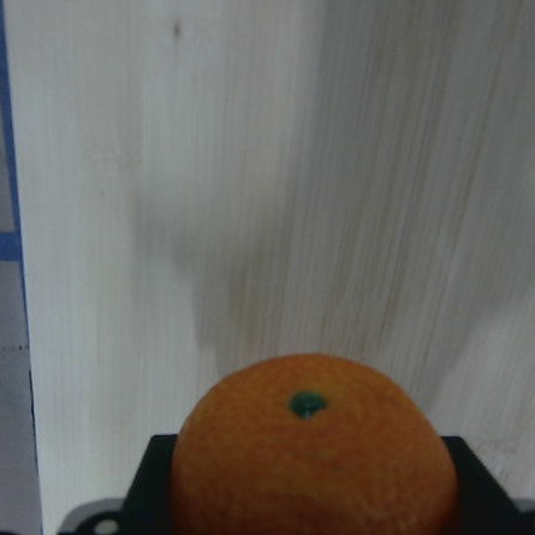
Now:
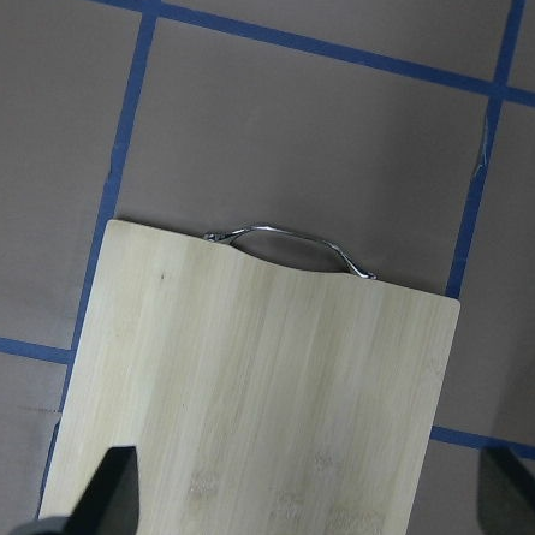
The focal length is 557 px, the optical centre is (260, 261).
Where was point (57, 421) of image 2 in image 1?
[31, 366]
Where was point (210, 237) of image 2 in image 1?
out of view
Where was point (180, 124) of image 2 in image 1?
out of view
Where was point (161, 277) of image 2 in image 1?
[174, 33]
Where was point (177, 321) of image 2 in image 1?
[231, 142]
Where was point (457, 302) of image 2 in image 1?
out of view
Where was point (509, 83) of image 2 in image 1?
out of view
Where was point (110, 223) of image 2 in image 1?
out of view
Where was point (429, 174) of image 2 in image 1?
out of view
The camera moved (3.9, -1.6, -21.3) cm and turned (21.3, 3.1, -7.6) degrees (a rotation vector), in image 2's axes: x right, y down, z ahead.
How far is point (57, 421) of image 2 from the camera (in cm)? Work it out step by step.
Same point in image 1: (31, 366)
Lens distortion: small
With the camera's turn undone = (31, 366) rotated by (-21.3, -3.1, 7.6) degrees = (-72, 573)
Shift in y = 573 − 421 = 152 px
Pixels from centre = 573 − 261 = 312 px
Depth = (focal length × move down − pixels from centre × move ahead) / shift = (557 × (-1.6) − 312 × (-21.3)) / 152 = (-891.2 − (-6645.6)) / 152 = 5754.4 / 152 = 37.9 cm
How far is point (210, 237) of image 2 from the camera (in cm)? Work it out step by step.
Same point in image 1: out of view, so can't triangulate
Depth ≈ 37.8 cm
